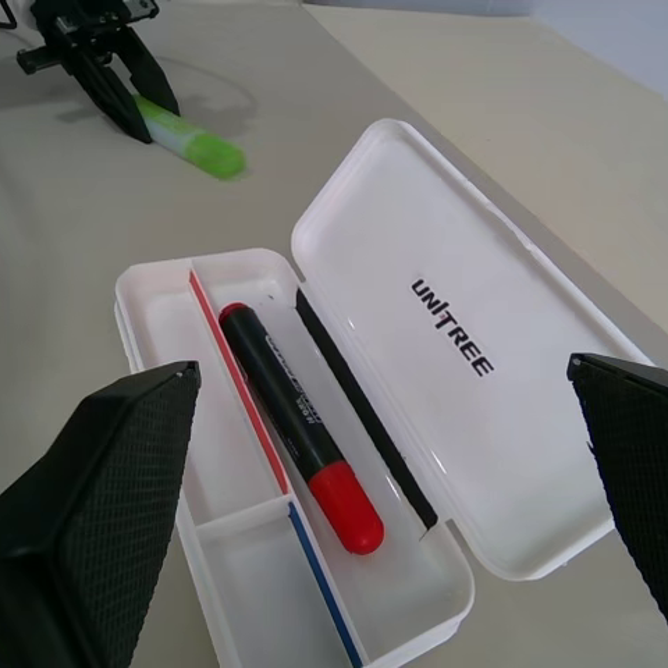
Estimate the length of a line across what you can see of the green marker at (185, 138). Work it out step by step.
Real span ≈ 8.0 cm
Edges: (140, 113), (242, 171)
Apparent span = √((242 - 140)² + (171 - 113)²) = 117 px
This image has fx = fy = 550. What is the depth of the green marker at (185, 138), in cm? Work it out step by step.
Distance from the camera = focal length × real span / apparent span = 550 × 8.0 / 117 = 37.6 cm
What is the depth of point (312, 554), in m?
0.200
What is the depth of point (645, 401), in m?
0.077
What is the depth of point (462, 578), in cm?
20.8
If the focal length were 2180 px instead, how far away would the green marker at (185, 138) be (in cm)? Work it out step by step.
Distance from the camera = focal length × real span / apparent span = 2180 × 8.0 / 117 = 149.1 cm
